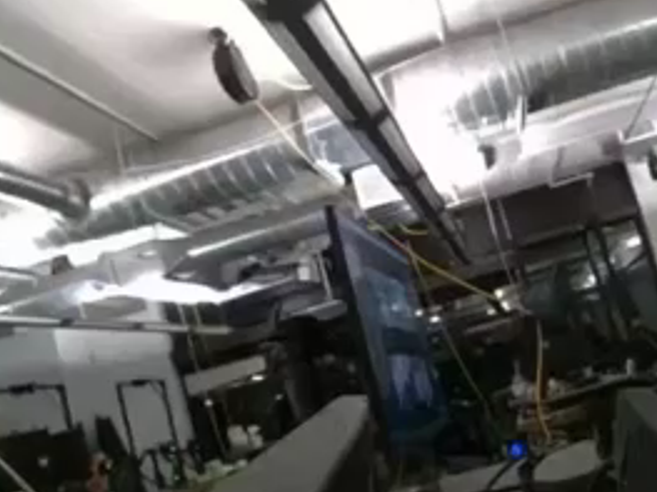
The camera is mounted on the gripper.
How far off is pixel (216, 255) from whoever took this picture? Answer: Looks like 5.022 meters.
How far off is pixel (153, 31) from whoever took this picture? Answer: Looks like 3.229 meters.
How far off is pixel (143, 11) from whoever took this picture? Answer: Looks like 3.102 meters.
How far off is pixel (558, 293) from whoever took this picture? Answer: Looks like 4.560 meters.
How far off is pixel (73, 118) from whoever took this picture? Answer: Looks like 3.677 meters.
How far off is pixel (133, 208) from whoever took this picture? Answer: Looks like 4.129 meters.
